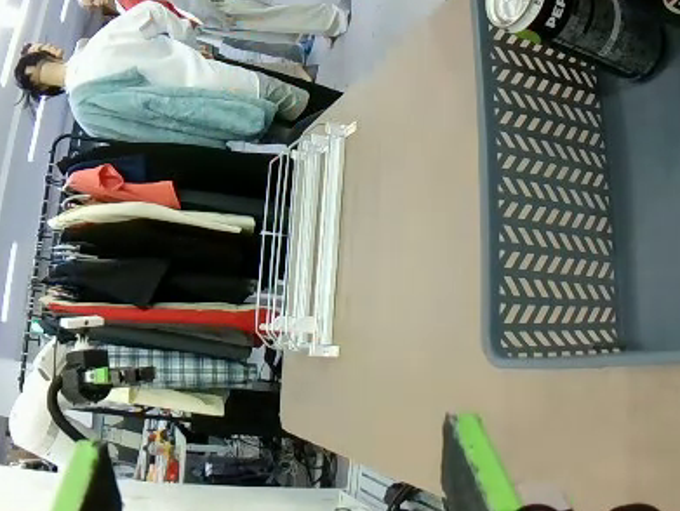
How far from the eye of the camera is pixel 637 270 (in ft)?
1.633

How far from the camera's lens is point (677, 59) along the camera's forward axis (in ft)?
1.538

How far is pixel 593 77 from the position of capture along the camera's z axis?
537mm

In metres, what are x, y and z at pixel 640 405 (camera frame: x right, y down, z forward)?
(0.266, 0.133, 0.507)

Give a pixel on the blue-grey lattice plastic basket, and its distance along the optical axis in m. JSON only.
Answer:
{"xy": [658, 318], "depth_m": 0.470}

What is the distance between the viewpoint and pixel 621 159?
0.508 meters

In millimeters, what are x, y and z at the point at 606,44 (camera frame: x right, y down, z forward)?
(217, -166, 461)

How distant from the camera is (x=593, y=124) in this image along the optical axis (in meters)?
0.521

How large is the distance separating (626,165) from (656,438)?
0.232m

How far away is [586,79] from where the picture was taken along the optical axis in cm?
53.1

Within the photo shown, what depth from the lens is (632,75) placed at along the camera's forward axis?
503 millimetres

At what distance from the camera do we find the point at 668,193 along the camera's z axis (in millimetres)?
484

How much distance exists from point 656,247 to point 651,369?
10.5 cm
